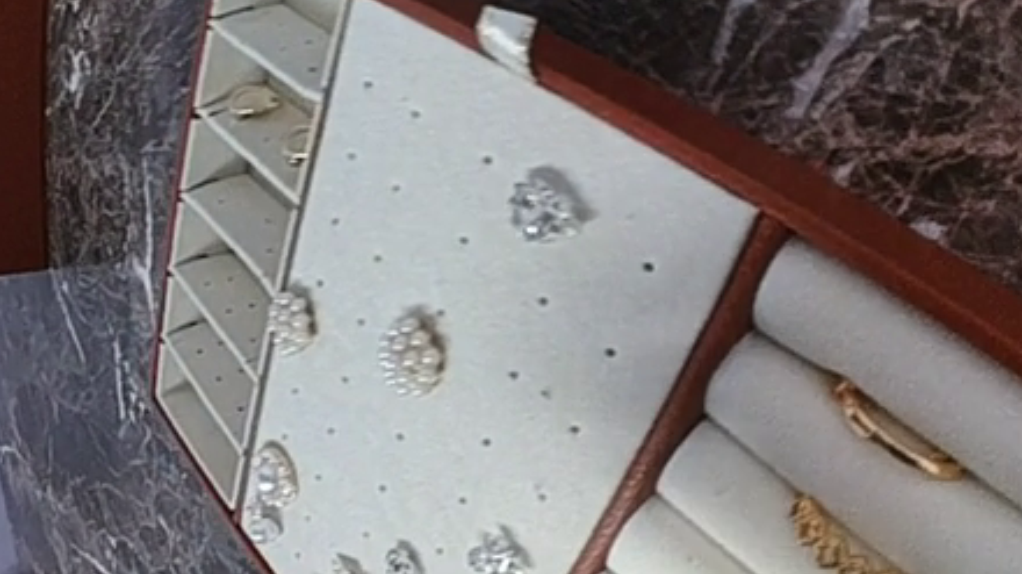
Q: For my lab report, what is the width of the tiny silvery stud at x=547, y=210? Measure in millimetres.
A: Best guess: 10 mm.
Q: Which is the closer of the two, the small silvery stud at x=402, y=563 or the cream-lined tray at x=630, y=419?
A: The cream-lined tray is nearer the lens.
